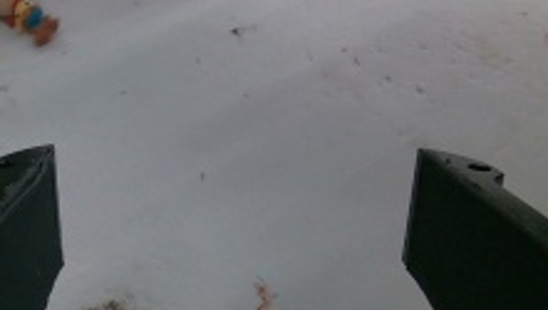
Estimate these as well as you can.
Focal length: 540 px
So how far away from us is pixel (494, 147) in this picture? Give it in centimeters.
23 cm.
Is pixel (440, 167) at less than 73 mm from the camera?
No.
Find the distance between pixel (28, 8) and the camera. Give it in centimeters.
25 cm.
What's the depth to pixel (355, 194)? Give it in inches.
8 in.
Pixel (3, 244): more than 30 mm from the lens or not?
Yes.
